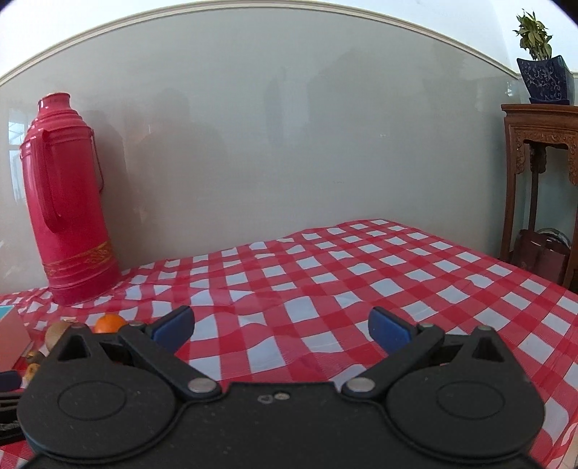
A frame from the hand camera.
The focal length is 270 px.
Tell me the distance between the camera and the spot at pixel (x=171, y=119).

45.0 cm.

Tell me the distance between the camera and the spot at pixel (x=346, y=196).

58.5 cm.

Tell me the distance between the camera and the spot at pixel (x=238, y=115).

48.3 cm.

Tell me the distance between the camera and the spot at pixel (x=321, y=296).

30.7 cm.

